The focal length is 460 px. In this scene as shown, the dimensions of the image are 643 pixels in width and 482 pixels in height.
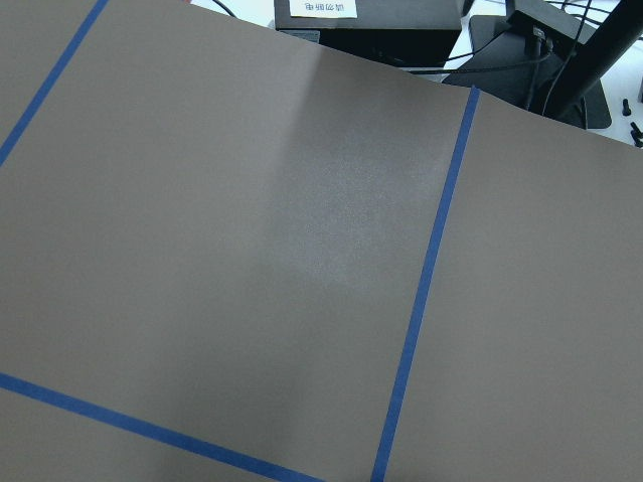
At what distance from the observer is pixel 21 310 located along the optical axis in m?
0.378

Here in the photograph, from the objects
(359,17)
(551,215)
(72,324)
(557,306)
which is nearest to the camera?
(72,324)

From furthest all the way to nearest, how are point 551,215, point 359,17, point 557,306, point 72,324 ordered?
point 359,17 → point 551,215 → point 557,306 → point 72,324

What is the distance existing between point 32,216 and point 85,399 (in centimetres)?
16.5

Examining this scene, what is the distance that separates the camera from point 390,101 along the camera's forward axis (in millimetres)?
476

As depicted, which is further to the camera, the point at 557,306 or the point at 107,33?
the point at 107,33

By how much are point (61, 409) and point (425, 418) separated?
0.286m

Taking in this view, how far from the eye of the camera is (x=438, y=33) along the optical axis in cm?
56.2

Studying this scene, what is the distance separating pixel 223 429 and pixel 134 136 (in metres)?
0.275

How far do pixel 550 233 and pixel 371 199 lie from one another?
0.577ft

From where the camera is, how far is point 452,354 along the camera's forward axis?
1.310 ft

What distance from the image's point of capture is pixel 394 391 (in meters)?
0.385

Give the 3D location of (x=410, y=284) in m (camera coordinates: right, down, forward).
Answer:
(0.079, 0.039, 0.416)

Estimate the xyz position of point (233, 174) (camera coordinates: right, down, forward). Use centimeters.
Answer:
(-8.2, -6.2, 43.4)

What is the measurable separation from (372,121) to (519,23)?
0.283m

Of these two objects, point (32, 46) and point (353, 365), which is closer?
point (353, 365)

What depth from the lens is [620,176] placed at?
1.553 ft

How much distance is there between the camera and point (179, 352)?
14.93 inches

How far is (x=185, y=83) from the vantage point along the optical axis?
461 millimetres

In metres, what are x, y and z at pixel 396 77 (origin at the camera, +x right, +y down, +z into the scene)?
(0.079, -0.171, 0.486)

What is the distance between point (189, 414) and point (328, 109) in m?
0.308

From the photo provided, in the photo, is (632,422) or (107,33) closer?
(632,422)

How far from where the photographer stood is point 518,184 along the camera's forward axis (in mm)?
459
